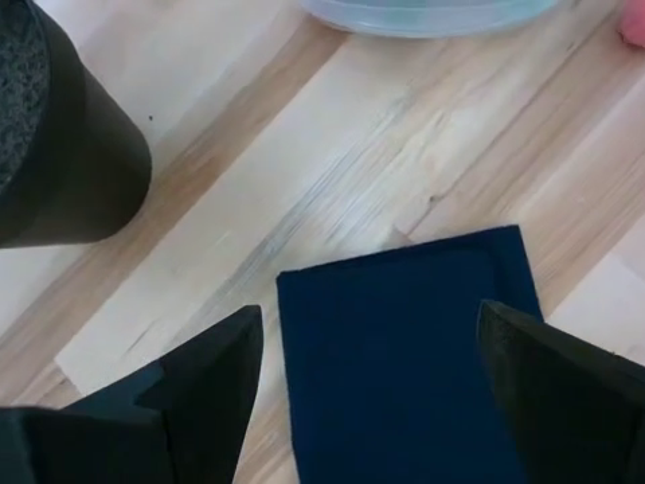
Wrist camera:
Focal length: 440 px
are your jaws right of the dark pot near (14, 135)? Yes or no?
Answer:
yes
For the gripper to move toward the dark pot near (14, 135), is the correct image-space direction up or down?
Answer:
up
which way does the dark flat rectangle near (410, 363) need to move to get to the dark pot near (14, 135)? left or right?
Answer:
left
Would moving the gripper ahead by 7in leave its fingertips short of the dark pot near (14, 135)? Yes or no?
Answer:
no
